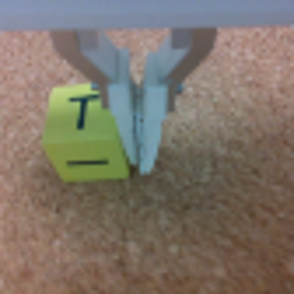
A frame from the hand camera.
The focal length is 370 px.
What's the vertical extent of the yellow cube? 39 millimetres
